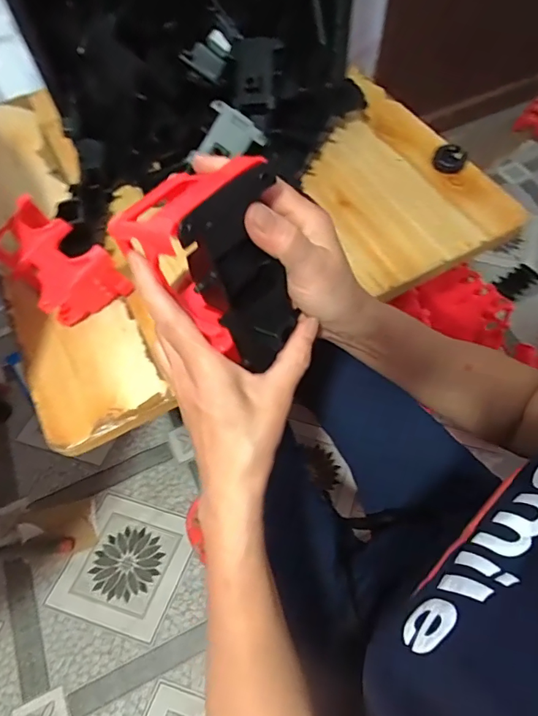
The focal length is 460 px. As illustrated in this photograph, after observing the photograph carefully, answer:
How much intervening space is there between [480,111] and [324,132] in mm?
1232

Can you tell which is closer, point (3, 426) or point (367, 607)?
point (367, 607)

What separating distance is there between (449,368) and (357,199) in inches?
13.67

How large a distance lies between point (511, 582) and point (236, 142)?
539 mm

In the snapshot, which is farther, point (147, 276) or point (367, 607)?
point (367, 607)

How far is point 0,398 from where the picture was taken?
3.570 feet

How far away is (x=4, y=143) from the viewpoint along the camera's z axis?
27.48 inches

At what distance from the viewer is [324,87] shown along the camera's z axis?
67.4 centimetres

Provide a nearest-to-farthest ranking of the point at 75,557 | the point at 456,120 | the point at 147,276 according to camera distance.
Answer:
the point at 147,276, the point at 75,557, the point at 456,120

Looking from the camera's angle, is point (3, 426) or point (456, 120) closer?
point (3, 426)

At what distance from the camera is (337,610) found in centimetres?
41.9

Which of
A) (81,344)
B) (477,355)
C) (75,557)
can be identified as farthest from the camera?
(75,557)

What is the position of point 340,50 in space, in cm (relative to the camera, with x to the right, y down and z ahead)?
(10.4, -44.6, 66.3)

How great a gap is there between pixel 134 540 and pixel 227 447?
75.9 centimetres

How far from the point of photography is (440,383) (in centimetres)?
36.9

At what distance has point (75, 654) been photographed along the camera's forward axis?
82.1 centimetres

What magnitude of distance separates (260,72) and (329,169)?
153 mm

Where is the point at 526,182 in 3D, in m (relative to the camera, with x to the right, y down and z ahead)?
(0.845, -0.579, 1.503)

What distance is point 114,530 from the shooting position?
0.930 meters

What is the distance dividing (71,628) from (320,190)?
2.878 feet

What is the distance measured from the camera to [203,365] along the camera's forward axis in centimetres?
27.2

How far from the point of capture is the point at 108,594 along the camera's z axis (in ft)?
2.873

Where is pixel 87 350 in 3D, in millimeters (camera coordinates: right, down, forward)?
(-207, -9, 520)
